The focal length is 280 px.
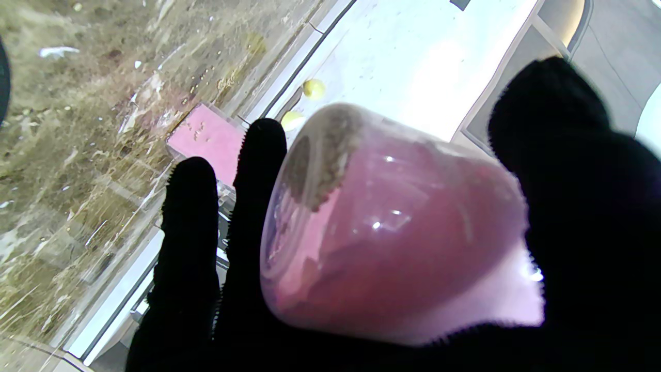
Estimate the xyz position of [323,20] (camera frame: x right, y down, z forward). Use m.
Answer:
(0.005, -0.320, 0.549)

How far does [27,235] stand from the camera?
0.523ft

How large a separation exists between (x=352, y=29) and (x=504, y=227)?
56.0 cm

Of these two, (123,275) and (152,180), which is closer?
(152,180)

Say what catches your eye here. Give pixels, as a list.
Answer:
- pink cup (392, 228)

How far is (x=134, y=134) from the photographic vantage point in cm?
19.4

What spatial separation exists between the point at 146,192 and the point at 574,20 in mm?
913

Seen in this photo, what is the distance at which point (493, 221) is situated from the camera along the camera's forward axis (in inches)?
3.06

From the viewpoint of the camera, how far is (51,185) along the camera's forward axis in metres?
0.15

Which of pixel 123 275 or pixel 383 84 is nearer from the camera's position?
pixel 123 275

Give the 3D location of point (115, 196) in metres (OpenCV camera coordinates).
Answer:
(-0.170, 0.010, 0.233)

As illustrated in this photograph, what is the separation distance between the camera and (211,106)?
0.27 meters

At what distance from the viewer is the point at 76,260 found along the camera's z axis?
241 mm

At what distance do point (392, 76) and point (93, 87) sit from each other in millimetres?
506

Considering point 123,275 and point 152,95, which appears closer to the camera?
point 152,95

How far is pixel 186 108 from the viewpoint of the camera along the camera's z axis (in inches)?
9.64

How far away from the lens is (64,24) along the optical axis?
3.97 inches

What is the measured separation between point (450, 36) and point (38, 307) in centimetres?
72.1
